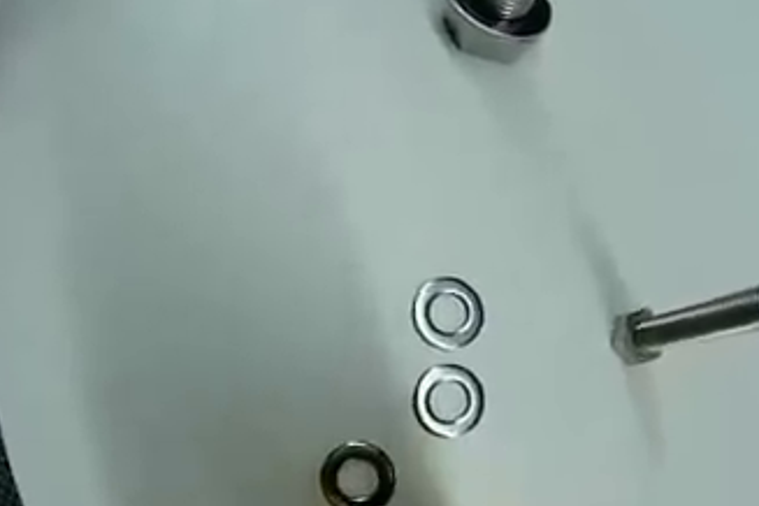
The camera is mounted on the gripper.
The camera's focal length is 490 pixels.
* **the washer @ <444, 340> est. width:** 2 centimetres
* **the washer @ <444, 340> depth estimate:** 13 centimetres
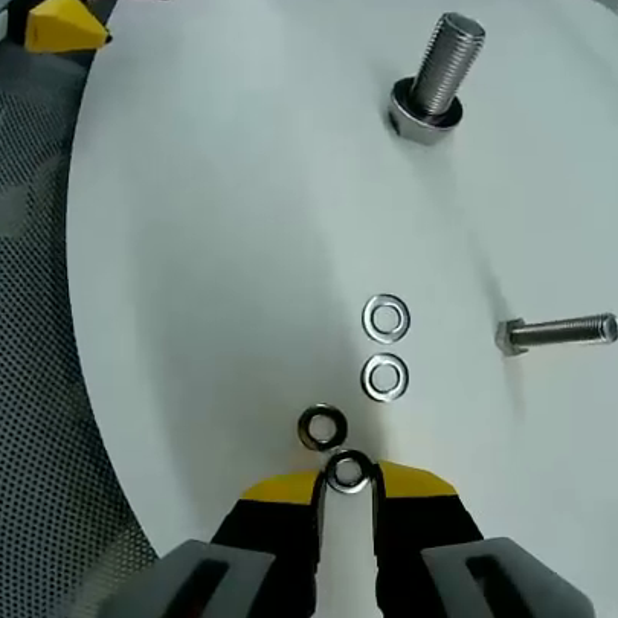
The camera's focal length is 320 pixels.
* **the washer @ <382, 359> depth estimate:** 13 centimetres
